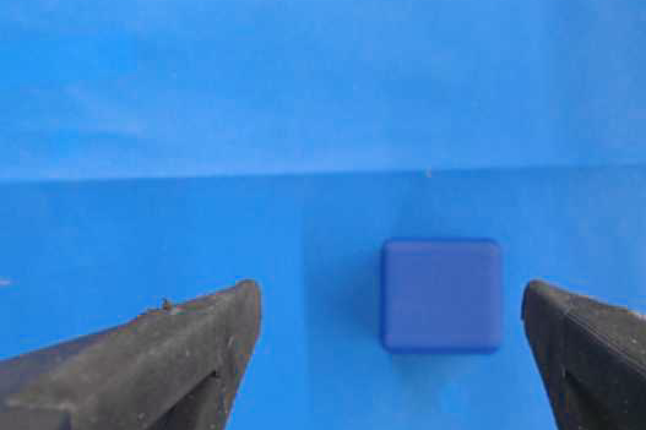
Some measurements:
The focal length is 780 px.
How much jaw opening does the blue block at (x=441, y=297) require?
The blue block at (x=441, y=297): about 4.0 cm.

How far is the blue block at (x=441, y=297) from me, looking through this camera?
That's 26.0 cm.

